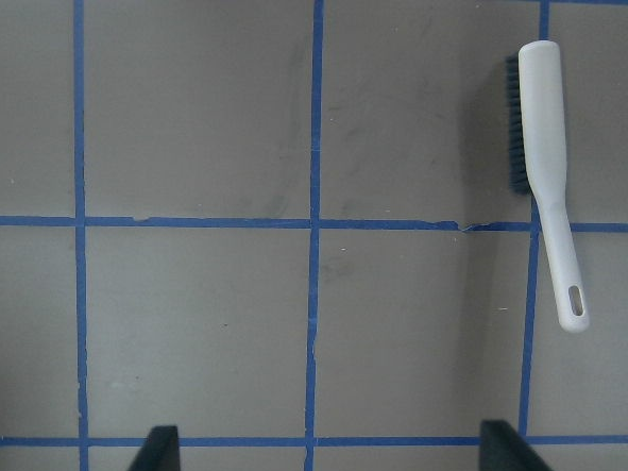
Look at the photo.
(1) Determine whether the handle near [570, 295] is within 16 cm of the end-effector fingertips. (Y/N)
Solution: N.
